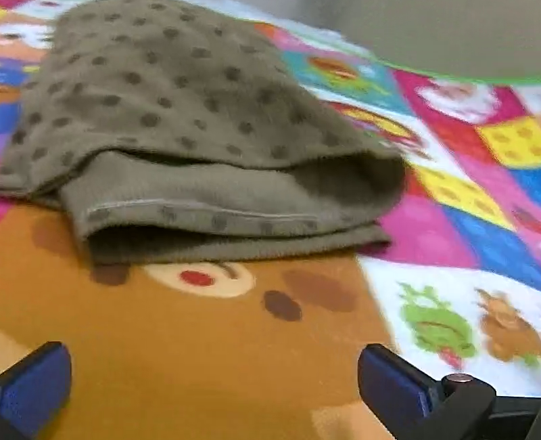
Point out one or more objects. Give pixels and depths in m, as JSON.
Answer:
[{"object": "folded olive dotted garment", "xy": [184, 119], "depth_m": 0.276}, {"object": "colourful play mat", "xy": [184, 363], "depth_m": 0.178}]

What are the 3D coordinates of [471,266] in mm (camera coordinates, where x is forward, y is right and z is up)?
(333, 140, -31)

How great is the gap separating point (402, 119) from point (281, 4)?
169.1 centimetres

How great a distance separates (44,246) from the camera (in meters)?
0.206

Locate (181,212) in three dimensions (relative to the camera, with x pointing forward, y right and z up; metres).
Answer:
(0.226, -0.040, 0.004)

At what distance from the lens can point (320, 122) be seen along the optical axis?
29.8 centimetres

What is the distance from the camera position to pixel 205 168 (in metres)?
0.258

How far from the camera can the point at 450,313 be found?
0.904 ft

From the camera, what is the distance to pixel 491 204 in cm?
46.9

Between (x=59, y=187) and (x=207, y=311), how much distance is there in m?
0.095

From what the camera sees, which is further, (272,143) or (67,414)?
(272,143)

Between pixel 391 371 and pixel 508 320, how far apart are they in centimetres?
20.6

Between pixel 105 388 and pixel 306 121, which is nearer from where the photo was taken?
pixel 105 388

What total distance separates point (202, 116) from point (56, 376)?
199 mm

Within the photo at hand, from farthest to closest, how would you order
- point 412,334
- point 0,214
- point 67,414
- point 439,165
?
point 439,165 > point 412,334 > point 0,214 > point 67,414

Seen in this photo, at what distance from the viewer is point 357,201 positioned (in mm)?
317

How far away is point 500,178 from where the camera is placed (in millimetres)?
576

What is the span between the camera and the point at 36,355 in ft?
0.370
